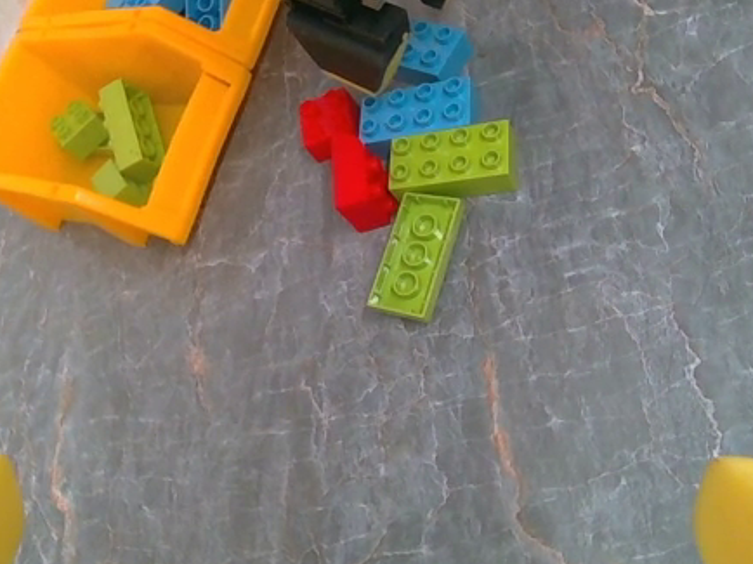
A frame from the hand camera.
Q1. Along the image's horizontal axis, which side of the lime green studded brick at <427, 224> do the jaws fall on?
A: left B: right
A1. A

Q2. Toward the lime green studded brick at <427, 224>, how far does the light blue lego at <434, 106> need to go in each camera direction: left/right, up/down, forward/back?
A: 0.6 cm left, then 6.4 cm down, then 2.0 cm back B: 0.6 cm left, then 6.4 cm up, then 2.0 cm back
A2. A

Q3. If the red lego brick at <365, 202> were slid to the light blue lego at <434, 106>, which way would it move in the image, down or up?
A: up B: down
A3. A

